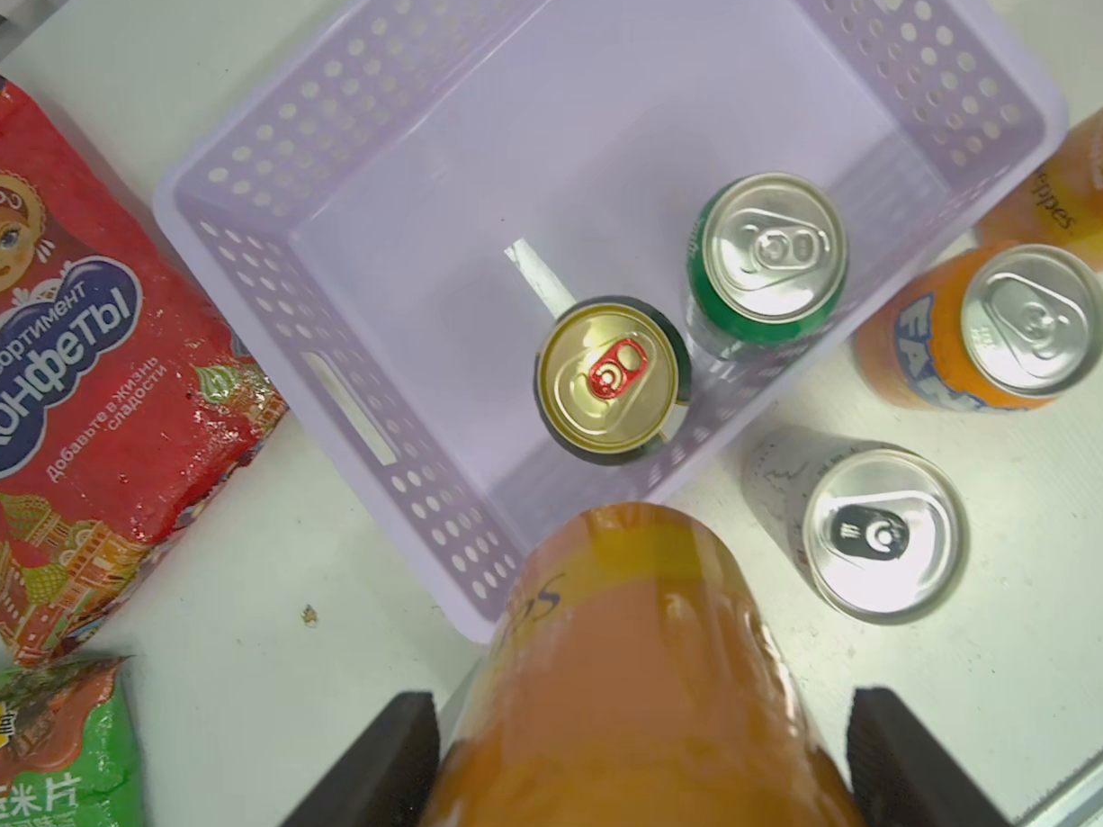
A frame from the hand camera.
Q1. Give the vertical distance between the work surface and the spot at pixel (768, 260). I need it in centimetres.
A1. about 11.2 cm

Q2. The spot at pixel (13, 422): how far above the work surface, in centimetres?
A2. about 5.6 cm

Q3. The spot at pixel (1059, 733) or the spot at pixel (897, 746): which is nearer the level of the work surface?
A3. the spot at pixel (1059, 733)

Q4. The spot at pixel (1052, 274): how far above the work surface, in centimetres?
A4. about 11.4 cm

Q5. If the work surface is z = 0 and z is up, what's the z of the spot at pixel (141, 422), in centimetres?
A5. about 5.0 cm

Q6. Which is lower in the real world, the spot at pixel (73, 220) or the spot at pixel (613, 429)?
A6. the spot at pixel (73, 220)

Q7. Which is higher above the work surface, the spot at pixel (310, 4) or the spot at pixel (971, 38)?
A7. the spot at pixel (971, 38)

